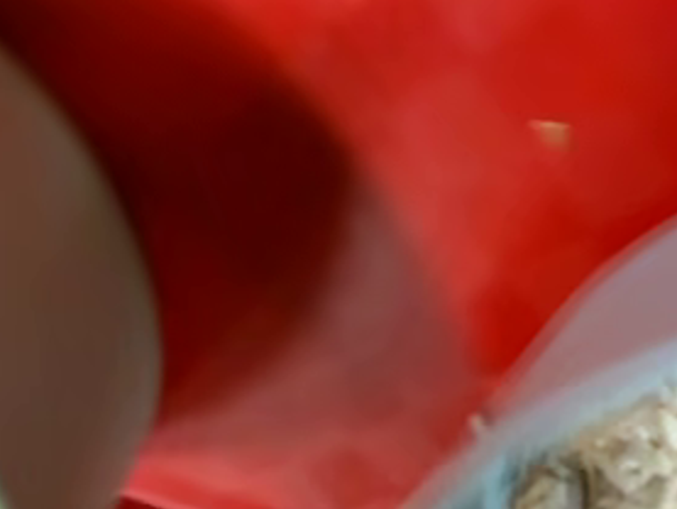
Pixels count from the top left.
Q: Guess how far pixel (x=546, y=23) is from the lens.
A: Somewhere near 8.6cm.
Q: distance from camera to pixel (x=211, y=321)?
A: Around 12.3cm.
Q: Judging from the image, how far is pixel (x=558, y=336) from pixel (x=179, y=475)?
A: It comes to 7.6cm.
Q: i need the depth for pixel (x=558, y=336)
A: 9.9cm, roughly.
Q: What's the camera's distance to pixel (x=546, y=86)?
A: 8.9cm, roughly.
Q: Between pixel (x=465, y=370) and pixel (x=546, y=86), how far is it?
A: About 4.2cm.
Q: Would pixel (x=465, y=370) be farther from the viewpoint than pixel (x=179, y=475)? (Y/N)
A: N.
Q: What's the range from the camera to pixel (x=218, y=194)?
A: Its depth is about 11.1cm.
